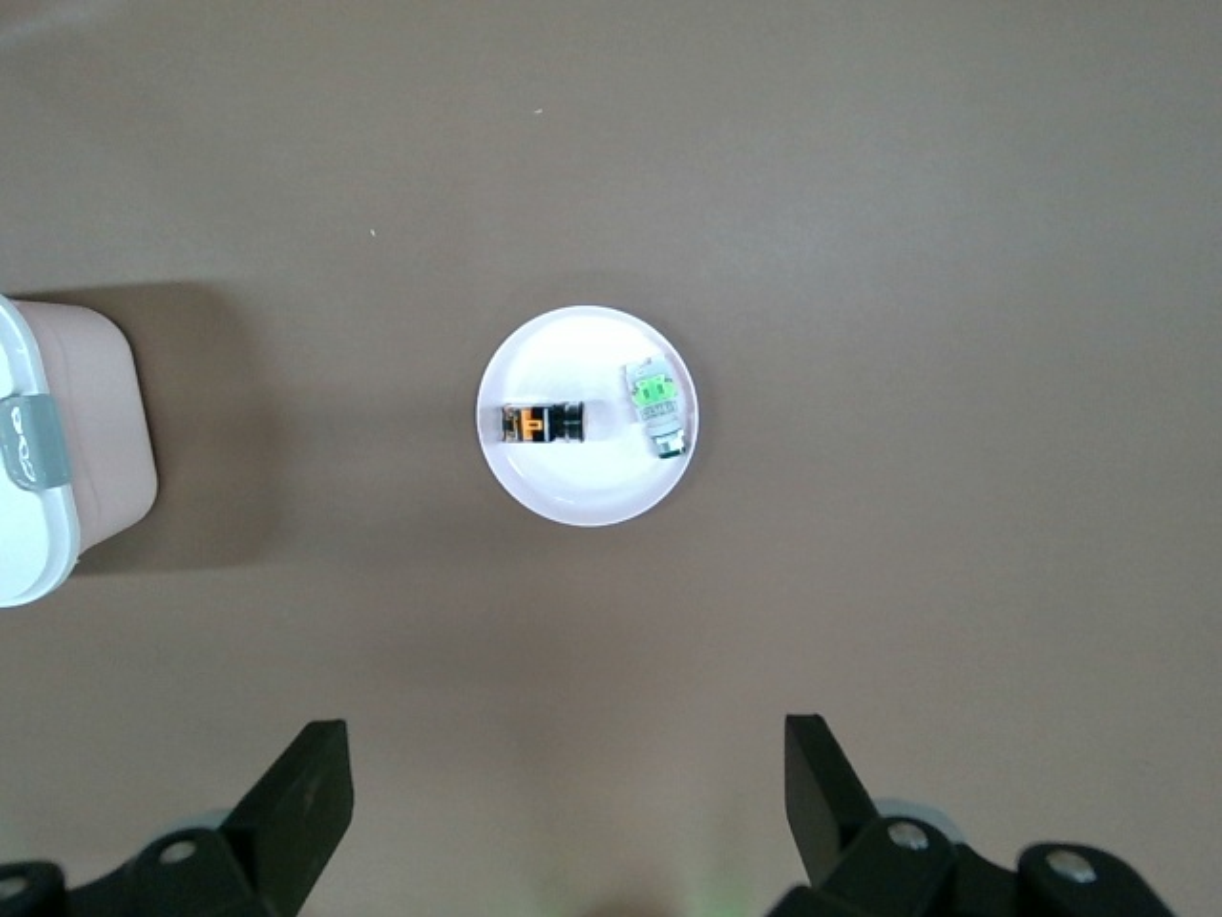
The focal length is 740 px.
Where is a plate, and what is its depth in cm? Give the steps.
Location: (569, 354)
Edge pixels: (476, 416), (697, 416)
Size in pixels = 697 − 476 = 221 px
True size ≈ 18.6 cm
Depth = focal length × true size ÷ size in pixels = 740 × 18.6 ÷ 221 = 62.3 cm
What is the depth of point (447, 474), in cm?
65.1
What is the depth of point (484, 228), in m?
0.606
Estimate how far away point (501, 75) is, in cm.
58.1
